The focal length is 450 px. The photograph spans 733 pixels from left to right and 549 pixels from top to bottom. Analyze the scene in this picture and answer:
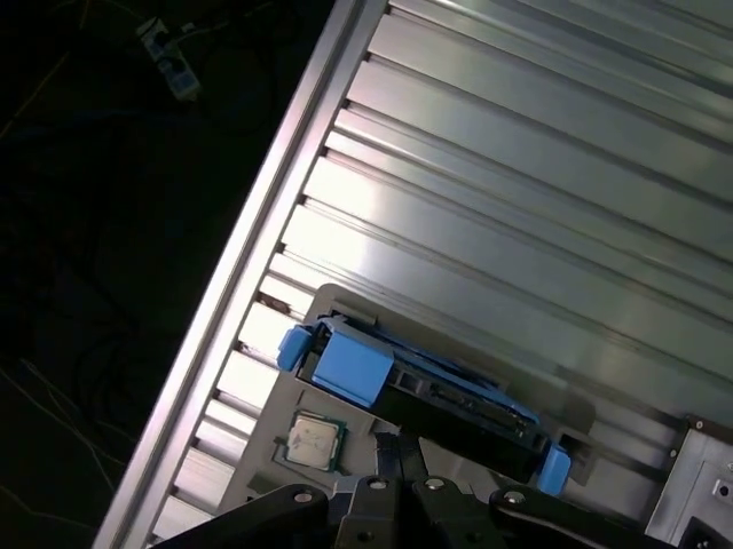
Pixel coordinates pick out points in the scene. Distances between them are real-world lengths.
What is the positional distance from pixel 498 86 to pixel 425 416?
263 millimetres

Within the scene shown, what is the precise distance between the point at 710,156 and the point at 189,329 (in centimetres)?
40.4

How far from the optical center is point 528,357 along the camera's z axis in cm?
32.8

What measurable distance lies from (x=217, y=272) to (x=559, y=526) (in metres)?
0.293

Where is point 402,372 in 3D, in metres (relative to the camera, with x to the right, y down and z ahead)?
(0.014, 0.036, 0.178)

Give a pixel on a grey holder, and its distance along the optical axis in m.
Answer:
(265,458), 0.320 m

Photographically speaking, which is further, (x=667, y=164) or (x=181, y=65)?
(x=181, y=65)

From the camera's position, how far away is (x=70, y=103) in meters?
1.145

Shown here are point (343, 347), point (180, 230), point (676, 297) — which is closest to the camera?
point (343, 347)

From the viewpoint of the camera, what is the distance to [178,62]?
1.137 m

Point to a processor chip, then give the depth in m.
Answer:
[314, 442], 0.311 m

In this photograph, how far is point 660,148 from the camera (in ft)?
1.074

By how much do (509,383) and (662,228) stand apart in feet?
0.523

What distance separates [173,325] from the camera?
3.706 ft

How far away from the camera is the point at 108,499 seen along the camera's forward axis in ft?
3.756

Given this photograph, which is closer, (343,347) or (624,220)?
(343,347)

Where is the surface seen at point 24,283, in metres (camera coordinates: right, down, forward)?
(-0.883, 0.007, 1.157)

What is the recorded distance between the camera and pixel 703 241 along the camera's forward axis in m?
0.324

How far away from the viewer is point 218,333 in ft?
1.112
